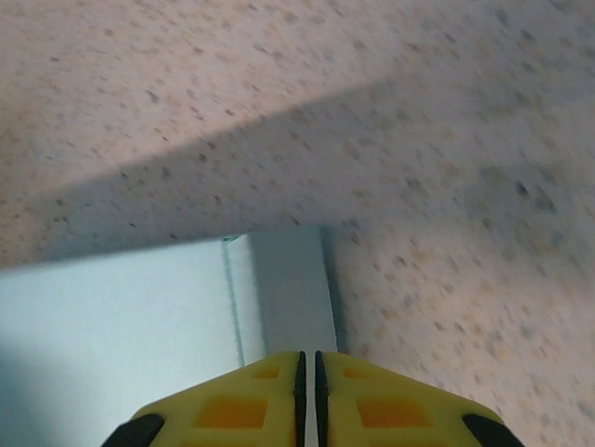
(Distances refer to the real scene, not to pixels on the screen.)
(1) Straight-line distance, the spot at pixel (24, 100) to the spot at pixel (98, 374)? Reply in plain English.
Solution: The estimated distance from the spot at pixel (98, 374) to the spot at pixel (24, 100) is 15.8 centimeters.
(2) Quick one: depth of the spot at pixel (64, 78)? Reply in plain English.
Solution: Relative to the camera, the spot at pixel (64, 78) sits at a depth of 19.6 centimeters.
(3) camera to the spot at pixel (335, 186) distance pls
Reply in plain English.
Solution: Looking through the camera, the spot at pixel (335, 186) is about 13.6 centimeters away.
(4) How distant is the spot at pixel (335, 186) from the spot at pixel (317, 234)? Reply in plain English.
Solution: Between the spot at pixel (317, 234) and the spot at pixel (335, 186), the distance is 1.7 centimeters.
(5) Hey, which is nearer the camera, the spot at pixel (242, 29) or the spot at pixel (24, 100)? Reply in plain English.
Solution: Comparing the spot at pixel (242, 29) with the spot at pixel (24, 100), the nearer to the camera is the spot at pixel (242, 29).
(6) At what distance from the camera does the spot at pixel (432, 267) appear? Reply in plain English.
Solution: The spot at pixel (432, 267) lies at roughly 12.4 centimeters from the camera.
(7) how far away is the spot at pixel (317, 234) from the camera in this shot
Reply in plain English.
Solution: Seen from the camera, the spot at pixel (317, 234) lies at a depth of 13.8 centimeters.
(8) What depth would a depth sensor at the camera report for the spot at pixel (98, 374)? Reply in plain English.
Solution: From the look of it, the spot at pixel (98, 374) is 13.4 centimeters from the camera.
